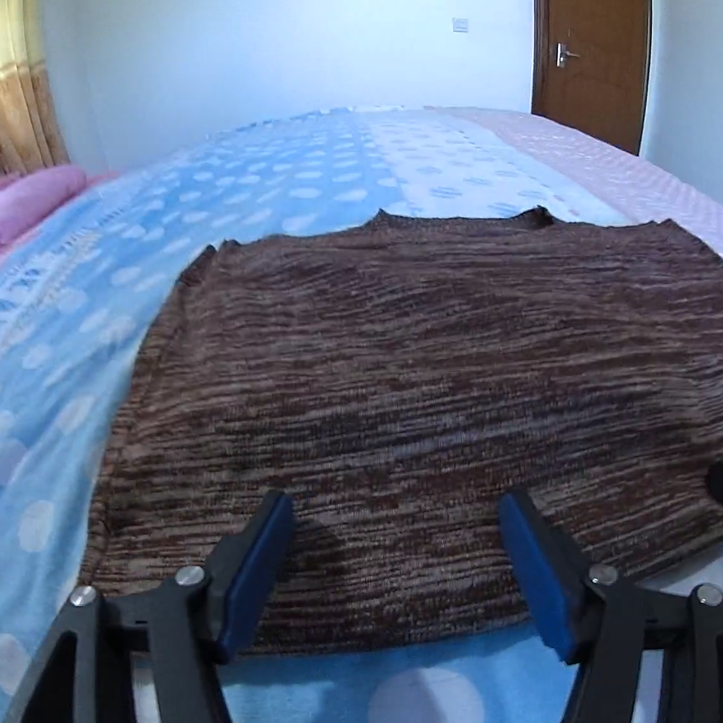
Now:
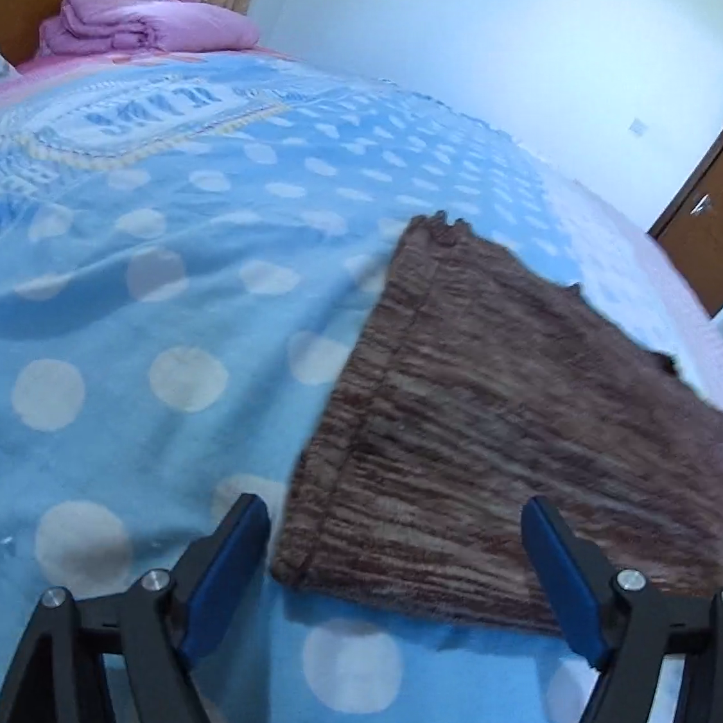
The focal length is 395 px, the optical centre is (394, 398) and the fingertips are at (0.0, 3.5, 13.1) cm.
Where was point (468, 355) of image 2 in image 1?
[196, 385]
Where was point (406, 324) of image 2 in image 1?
[143, 393]
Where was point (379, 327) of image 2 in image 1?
[123, 411]
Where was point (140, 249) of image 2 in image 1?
out of view
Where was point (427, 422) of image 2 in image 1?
[156, 477]
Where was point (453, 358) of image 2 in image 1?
[179, 399]
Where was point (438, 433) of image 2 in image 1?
[169, 478]
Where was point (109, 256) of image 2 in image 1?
out of view
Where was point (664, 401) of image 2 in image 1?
[513, 266]
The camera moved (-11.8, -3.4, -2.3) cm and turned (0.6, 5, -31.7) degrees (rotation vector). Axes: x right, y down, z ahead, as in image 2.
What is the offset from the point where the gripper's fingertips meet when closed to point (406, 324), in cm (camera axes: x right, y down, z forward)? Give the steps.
Same point in image 1: (143, 393)
Lens distortion: too large to triangulate
Estimated depth: about 17.5 cm
Right of the camera = (x - centre x) * depth / focal length = (406 - 394) * 17.5 / 395 = 0.5 cm
Down from the camera = (y - centre y) * depth / focal length = (324 - 398) * 17.5 / 395 = -3.3 cm
Offset = (right, down, depth) - fingertips = (0.5, -3.3, 17.5) - (0.0, 3.5, 13.1) = (0.5, -6.8, 4.4) cm
Is that point where the fingertips would close? no
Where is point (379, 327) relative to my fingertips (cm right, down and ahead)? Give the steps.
Same point in image 1: (123, 411)
Lens distortion: too large to triangulate
Estimated depth: about 16.6 cm
Right of the camera = (x - centre x) * depth / focal length = (379 - 394) * 16.6 / 395 = -0.6 cm
Down from the camera = (y - centre y) * depth / focal length = (327 - 398) * 16.6 / 395 = -3.0 cm
Offset = (right, down, depth) - fingertips = (-0.6, -3.0, 16.6) - (0.0, 3.5, 13.1) = (-0.6, -6.5, 3.5) cm
Is that point where the fingertips would close? no
